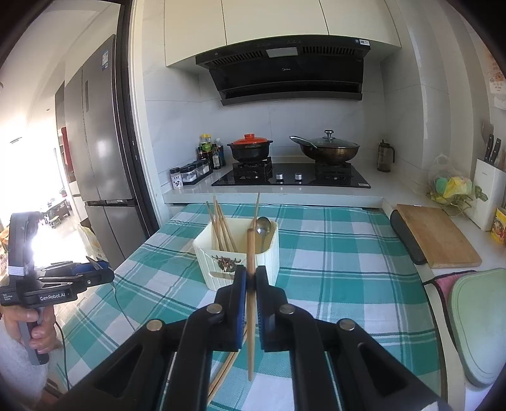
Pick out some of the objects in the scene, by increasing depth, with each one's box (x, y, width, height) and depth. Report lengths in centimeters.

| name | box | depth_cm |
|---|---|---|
| metal spoon | [256, 217, 15, 36] | 43.1 |
| black range hood | [196, 35, 174, 70] | 76.8 |
| black pot with orange lid | [227, 133, 46, 30] | 94.4 |
| black gas stove | [212, 157, 159, 31] | 98.4 |

